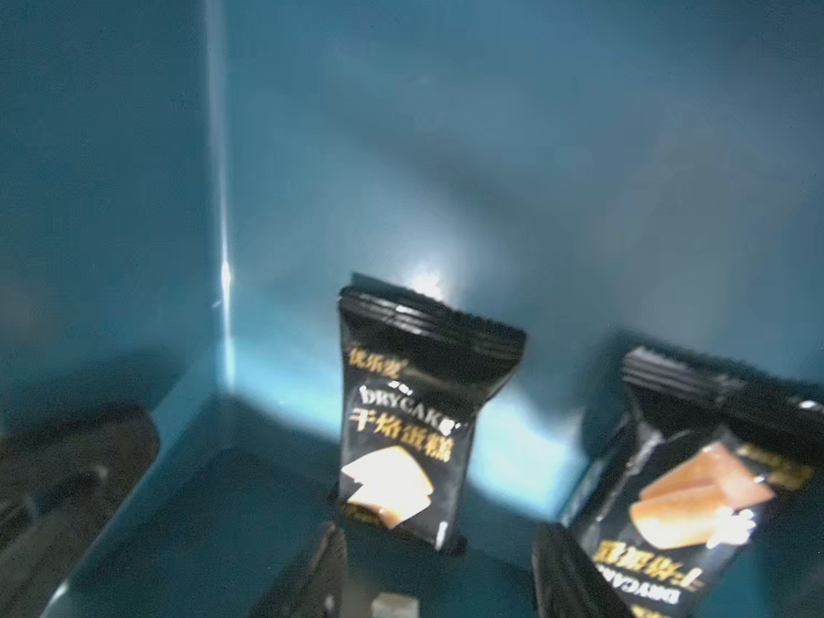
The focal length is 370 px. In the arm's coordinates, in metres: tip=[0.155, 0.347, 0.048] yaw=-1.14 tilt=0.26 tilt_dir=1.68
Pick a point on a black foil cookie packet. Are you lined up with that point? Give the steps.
Black foil cookie packet: pixel (428, 359)
Going straight down, the gripper lands at: (480, 445)
Offset right in the picture ≈ -0.015 m
Offset up in the picture ≈ 0.031 m
Picture right, in the arm's axes = (cos(yaw), sin(yaw)) = (cos(-1.14), sin(-1.14)) = (0.418, -0.909)
Picture up, in the arm's axes = (-sin(yaw), cos(yaw)) = (0.909, 0.418)
Move = offset right × picture right + offset up × picture up = -0.015 × (0.418, -0.909) + 0.031 × (0.909, 0.418) = (0.022, 0.027) m
Goal = tip + move = (0.155, 0.347) + (0.022, 0.027) = (0.177, 0.374) m
Distance to move = √(0.022² + 0.027²) = 0.035 m
Lined up (within 0.02 m)? 0.035 ≥ 0.02, so no
